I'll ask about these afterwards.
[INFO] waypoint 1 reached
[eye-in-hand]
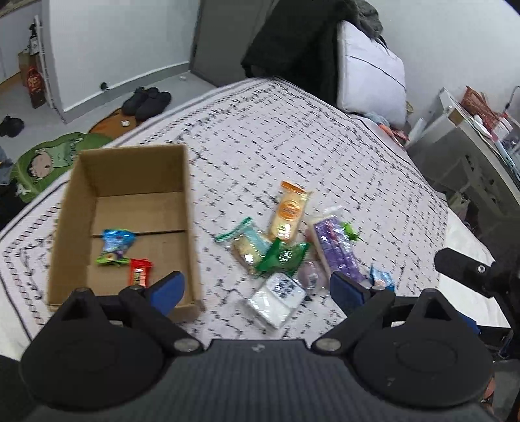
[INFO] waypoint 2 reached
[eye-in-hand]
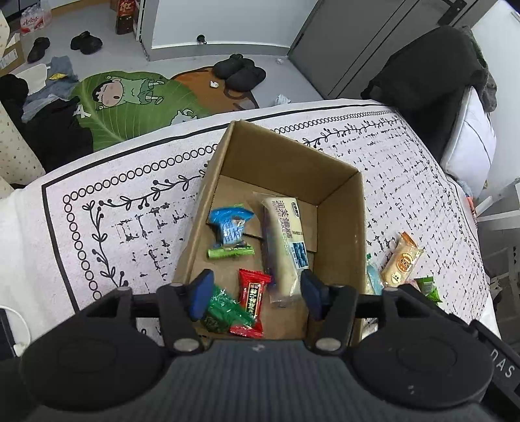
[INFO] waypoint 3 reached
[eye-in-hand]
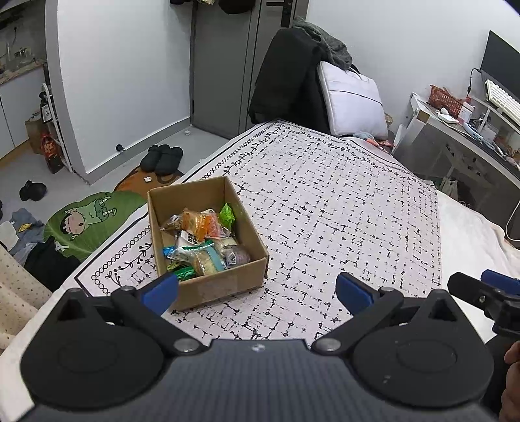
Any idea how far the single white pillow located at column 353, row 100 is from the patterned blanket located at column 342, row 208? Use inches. 19
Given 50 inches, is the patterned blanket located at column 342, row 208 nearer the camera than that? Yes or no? Yes.
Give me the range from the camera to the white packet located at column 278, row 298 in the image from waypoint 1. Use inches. 11
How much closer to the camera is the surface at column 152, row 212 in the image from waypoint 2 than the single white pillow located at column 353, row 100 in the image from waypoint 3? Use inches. 20
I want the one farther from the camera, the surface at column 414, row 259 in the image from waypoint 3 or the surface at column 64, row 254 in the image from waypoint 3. surface at column 64, row 254 in the image from waypoint 3
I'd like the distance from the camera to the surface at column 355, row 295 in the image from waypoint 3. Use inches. 4
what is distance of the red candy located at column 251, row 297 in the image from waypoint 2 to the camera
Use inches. 9
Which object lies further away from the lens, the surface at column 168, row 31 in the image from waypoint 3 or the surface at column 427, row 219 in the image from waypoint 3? surface at column 168, row 31 in the image from waypoint 3
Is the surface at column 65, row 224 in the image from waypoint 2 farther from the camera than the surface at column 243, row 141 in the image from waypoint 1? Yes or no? No.
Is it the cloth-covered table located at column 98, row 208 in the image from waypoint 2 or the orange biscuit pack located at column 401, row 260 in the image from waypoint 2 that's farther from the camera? orange biscuit pack
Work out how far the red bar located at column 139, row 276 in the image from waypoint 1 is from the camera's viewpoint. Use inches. 10
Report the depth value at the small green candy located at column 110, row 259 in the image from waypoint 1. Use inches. 10
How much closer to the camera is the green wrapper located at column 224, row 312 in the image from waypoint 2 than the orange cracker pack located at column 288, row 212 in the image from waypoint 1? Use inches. 6
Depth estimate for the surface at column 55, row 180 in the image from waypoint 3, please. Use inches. 45
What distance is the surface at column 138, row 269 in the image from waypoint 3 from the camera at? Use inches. 15
